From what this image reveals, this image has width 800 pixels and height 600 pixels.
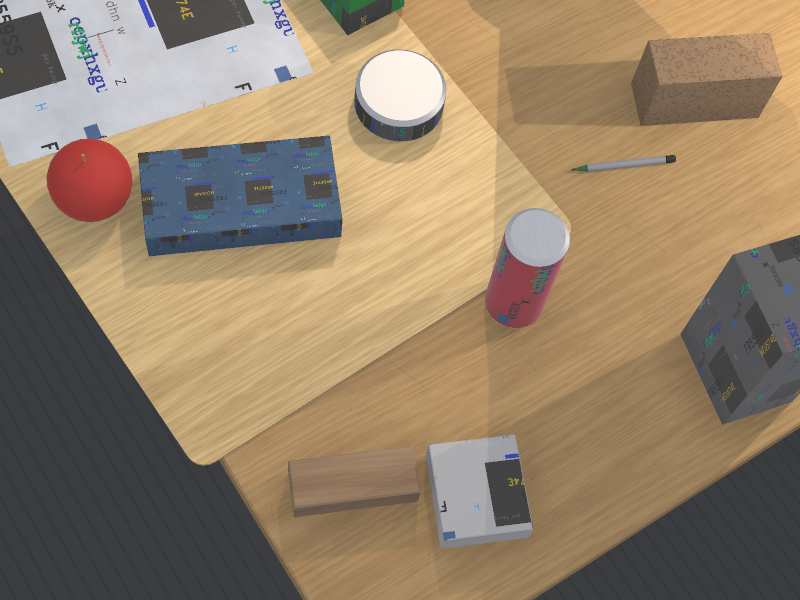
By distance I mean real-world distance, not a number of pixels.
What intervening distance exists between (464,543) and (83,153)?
1.524ft

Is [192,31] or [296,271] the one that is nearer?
[296,271]

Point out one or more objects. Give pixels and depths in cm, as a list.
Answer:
- pen (627, 163): 128.9 cm
- can (399, 95): 126.5 cm

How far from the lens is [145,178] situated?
1208 mm

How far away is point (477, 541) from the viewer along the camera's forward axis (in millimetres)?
1123

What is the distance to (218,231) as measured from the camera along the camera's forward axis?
1.19m

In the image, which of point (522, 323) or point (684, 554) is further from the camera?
point (684, 554)

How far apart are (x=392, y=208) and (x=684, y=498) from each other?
367 mm

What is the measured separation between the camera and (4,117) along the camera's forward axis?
49.78 inches

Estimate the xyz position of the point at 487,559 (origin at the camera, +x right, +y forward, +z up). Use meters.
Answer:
(0.072, 1.128, -0.214)

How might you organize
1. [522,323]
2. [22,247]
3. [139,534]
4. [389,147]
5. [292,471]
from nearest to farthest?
[292,471]
[522,323]
[389,147]
[139,534]
[22,247]

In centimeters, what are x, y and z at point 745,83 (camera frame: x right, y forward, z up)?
(32.0, 126.6, 20.1)

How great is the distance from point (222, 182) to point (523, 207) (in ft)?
0.91

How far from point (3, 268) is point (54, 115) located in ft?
2.81

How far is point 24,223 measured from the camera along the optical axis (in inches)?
82.84

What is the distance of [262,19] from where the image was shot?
1331mm

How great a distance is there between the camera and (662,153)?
4.279ft

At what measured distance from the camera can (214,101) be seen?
50.71 inches
